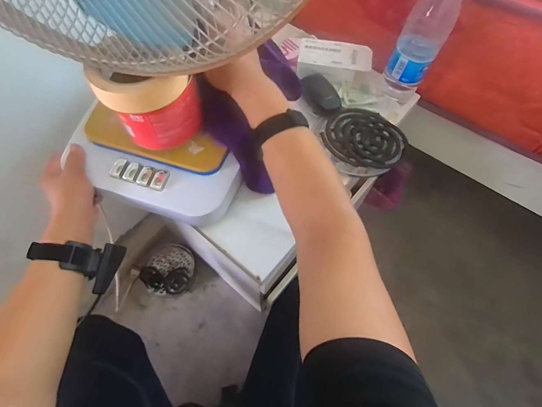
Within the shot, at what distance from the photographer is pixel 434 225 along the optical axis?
0.844 meters

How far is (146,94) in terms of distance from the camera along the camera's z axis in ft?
1.093

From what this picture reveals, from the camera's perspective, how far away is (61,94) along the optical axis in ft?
2.039

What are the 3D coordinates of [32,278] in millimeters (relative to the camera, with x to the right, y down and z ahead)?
(-275, 86, 365)

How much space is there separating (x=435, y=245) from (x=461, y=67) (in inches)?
18.01

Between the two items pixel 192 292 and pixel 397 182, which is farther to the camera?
pixel 397 182

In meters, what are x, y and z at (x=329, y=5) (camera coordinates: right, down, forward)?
(0.112, -0.380, 0.609)

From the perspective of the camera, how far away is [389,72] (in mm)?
531

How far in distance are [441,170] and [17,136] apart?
0.999m

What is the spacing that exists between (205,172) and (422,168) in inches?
29.34

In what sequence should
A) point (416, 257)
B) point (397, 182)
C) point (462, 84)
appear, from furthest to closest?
point (397, 182) > point (416, 257) > point (462, 84)

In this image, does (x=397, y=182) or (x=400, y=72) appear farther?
(x=397, y=182)

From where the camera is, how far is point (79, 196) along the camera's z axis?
0.425 meters

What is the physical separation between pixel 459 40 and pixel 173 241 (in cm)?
81.9

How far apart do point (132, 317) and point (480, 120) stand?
2.966 feet

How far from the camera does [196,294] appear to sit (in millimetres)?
881

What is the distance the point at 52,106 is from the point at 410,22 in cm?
65.8

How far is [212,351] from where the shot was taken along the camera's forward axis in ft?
2.727

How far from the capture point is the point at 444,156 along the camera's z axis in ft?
2.690

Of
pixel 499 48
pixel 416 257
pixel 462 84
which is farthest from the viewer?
pixel 416 257

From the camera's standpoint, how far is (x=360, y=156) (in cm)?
50.9

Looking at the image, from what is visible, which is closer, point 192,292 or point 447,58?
point 447,58

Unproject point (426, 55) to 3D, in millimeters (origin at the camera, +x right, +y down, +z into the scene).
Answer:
(240, -228, 489)
